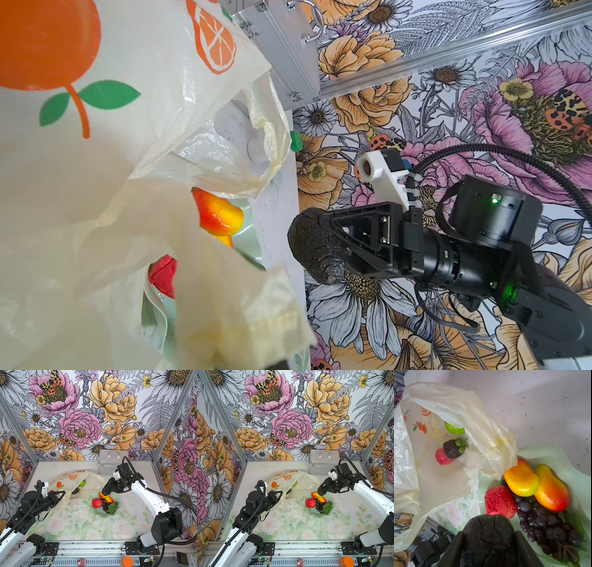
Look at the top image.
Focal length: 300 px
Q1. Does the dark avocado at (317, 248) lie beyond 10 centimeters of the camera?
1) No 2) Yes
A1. 2)

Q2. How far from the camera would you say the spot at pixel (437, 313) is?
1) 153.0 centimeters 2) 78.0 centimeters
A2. 2)

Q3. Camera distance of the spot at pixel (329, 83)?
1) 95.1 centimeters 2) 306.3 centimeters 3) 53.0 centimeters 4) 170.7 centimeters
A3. 1)

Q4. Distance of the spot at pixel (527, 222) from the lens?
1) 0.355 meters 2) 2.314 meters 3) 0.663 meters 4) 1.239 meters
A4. 1)

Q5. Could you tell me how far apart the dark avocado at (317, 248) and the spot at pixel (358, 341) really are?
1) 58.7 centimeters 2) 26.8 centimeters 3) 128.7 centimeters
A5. 1)

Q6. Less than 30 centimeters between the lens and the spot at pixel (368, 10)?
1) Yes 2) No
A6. 2)

